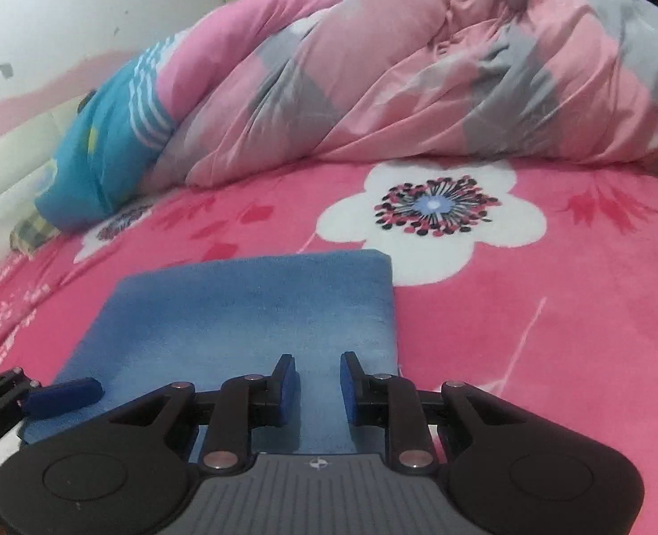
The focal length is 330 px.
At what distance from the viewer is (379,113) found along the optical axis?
0.412 meters

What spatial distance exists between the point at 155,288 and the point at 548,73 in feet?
1.528

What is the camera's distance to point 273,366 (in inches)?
6.03

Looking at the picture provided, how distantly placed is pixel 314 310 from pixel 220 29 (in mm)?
538

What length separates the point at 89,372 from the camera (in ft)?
0.605

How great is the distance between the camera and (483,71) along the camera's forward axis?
1.053 feet

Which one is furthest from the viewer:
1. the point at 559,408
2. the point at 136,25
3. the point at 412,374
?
the point at 136,25

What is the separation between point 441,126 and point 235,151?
0.302 metres

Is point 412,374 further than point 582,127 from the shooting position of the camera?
No

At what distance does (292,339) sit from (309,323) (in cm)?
1.4

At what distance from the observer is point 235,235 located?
15.49 inches

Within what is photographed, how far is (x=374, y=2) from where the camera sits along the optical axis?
1.302 ft

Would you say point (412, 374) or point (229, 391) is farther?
point (412, 374)

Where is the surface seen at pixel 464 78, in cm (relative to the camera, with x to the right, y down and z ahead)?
(16.2, -22.5, 33.2)

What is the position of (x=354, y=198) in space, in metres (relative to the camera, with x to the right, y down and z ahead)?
(0.030, -0.081, 0.393)

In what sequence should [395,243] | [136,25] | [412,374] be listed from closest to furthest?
1. [412,374]
2. [395,243]
3. [136,25]

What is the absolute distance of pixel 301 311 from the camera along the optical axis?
0.625ft

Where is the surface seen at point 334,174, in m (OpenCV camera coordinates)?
(0.008, -0.130, 0.462)

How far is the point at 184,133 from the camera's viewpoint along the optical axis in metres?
0.530

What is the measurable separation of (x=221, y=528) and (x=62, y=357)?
1.161 ft

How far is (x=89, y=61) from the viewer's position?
37.71 inches

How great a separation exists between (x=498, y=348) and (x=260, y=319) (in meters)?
0.138

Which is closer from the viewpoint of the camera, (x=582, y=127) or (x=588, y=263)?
(x=588, y=263)
